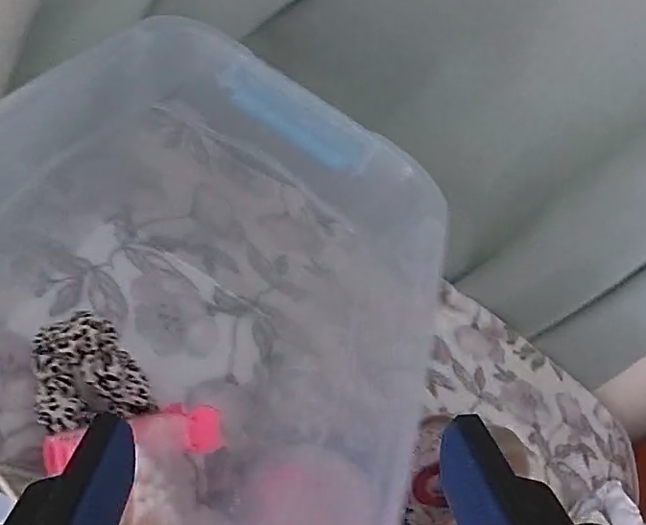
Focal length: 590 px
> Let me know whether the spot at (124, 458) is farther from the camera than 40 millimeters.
yep
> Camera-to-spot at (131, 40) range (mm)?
286 millimeters
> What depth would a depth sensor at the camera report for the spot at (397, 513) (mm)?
188 millimeters
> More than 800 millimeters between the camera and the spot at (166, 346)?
nope
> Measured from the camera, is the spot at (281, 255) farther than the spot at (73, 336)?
yep
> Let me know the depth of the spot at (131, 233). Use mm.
419 millimeters
